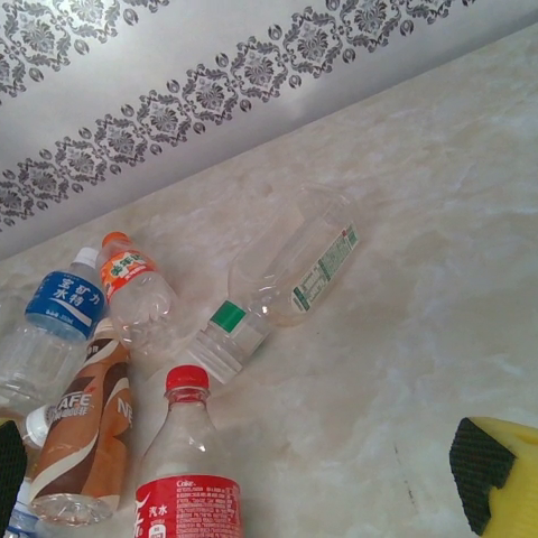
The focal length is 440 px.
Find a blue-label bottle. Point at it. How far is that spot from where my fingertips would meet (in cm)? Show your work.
Where the fingertips would meet: pixel (239, 440), depth ≈ 9.3 cm
Blue-label bottle: pixel (58, 315), depth ≈ 40.3 cm
Forward = object depth − fingertip depth = 40.3 − 9.3 = 31.0 cm
Right of the fingertips ≈ -16.4 cm
Down from the fingertips ≈ 0.3 cm
Total distance = √(forward² + right² + down²) = √(31.0² + (-16.4)² + 0.3²) = 35.1 cm
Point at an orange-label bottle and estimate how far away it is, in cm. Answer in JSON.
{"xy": [130, 280], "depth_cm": 37.5}
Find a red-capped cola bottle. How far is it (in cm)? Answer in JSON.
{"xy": [189, 493], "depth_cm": 23.7}
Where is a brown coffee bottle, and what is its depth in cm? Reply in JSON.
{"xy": [91, 432], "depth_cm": 30.2}
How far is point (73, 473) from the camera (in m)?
0.28
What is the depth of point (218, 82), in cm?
47.0
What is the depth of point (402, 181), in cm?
37.7
